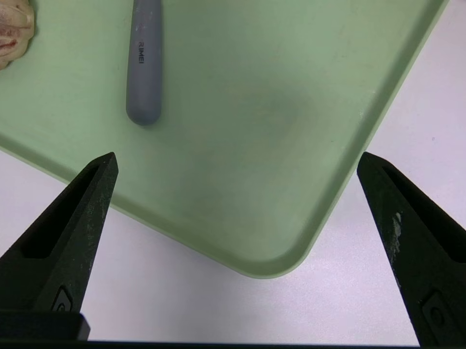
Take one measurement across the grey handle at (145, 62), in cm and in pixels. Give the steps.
True span ≈ 2.1 cm
Edges: (128, 62), (161, 62)
Span in pixels = 161 − 128 = 33 px
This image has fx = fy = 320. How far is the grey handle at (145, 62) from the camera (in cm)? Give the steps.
Distance = focal length × true span ÷ span in pixels = 320 × 2.1 ÷ 33 = 20.4 cm
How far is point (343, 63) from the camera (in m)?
0.210
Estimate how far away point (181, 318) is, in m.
0.239
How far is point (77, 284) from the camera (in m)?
0.083
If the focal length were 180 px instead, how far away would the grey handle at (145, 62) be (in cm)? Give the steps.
Distance = focal length × true span ÷ span in pixels = 180 × 2.1 ÷ 33 = 11.5 cm
